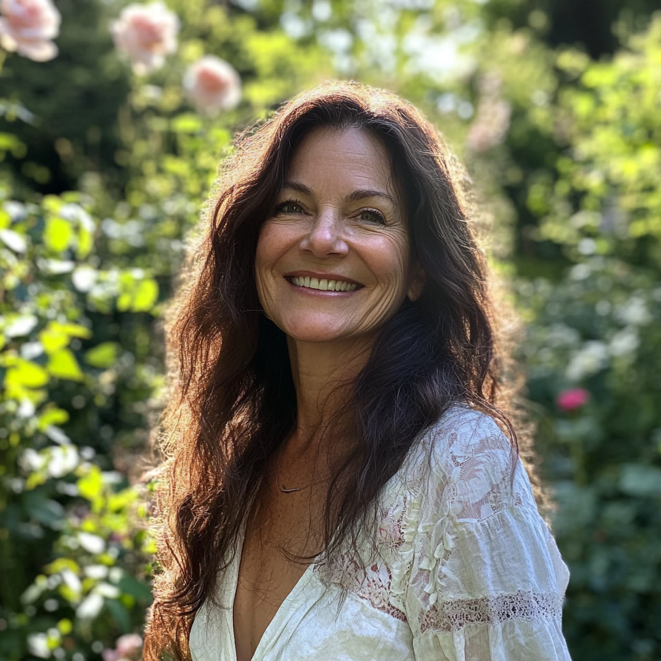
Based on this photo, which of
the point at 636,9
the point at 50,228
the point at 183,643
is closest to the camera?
the point at 183,643

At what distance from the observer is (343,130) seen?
4.69 ft

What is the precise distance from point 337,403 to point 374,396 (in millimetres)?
128

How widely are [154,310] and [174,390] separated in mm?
699

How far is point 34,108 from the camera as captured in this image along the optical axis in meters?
8.95

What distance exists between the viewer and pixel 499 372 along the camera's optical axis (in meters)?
1.82

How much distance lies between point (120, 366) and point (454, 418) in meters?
2.26

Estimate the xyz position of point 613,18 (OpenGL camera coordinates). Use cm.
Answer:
(605, 665, -1734)

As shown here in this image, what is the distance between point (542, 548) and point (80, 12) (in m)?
10.9

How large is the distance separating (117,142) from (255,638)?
883 cm

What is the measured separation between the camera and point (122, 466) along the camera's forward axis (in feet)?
9.04

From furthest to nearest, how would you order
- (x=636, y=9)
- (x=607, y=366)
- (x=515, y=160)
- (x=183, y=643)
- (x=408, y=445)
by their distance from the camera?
1. (x=636, y=9)
2. (x=515, y=160)
3. (x=607, y=366)
4. (x=183, y=643)
5. (x=408, y=445)

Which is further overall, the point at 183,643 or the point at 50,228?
the point at 50,228

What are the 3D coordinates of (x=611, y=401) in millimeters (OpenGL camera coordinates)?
(1299, -327, -3746)

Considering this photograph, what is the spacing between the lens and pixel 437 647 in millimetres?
1169

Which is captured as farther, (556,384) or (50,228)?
(556,384)

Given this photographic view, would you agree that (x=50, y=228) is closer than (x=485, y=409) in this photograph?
No

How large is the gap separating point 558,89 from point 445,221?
13012 mm

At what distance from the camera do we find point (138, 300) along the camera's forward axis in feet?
7.59

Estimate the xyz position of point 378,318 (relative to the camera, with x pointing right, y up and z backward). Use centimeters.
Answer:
(9, 2, -146)

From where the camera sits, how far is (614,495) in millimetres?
3436

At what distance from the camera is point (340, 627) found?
121 centimetres

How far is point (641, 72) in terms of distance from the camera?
4.20 m
